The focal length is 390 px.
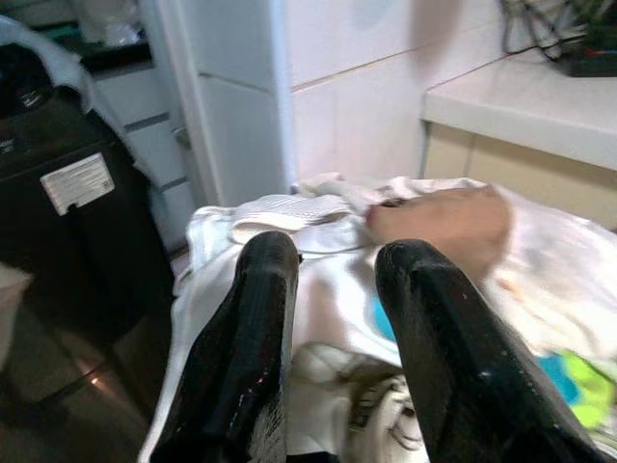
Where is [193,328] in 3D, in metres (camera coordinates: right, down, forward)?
(-0.067, 0.061, 0.236)

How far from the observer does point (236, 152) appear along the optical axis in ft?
1.374

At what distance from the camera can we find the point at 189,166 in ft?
1.610

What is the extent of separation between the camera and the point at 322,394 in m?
0.214

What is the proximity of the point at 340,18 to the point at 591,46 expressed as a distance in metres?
0.357

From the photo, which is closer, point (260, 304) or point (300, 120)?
point (260, 304)

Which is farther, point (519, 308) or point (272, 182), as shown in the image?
point (272, 182)

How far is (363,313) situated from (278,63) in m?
0.221

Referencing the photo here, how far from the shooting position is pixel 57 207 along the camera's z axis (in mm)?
440

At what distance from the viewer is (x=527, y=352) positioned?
0.064 meters

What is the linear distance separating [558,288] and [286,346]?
5.50 inches

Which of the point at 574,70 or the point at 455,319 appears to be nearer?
the point at 455,319

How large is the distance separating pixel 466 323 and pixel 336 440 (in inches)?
6.70

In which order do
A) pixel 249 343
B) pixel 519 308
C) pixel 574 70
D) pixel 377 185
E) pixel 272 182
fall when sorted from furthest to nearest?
pixel 574 70, pixel 272 182, pixel 377 185, pixel 519 308, pixel 249 343

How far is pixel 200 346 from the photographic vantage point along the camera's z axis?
66mm

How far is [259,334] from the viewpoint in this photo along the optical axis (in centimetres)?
6.4

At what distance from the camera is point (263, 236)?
102 millimetres

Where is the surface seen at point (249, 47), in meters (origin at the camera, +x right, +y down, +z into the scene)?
(-0.046, -0.153, 0.332)

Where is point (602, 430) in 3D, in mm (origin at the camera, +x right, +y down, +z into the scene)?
(128, 87, 166)

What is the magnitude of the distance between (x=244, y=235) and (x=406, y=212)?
0.384 ft

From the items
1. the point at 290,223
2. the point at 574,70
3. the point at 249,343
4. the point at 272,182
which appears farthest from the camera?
the point at 574,70

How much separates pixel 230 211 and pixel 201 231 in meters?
0.029

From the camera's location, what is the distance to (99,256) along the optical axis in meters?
0.495
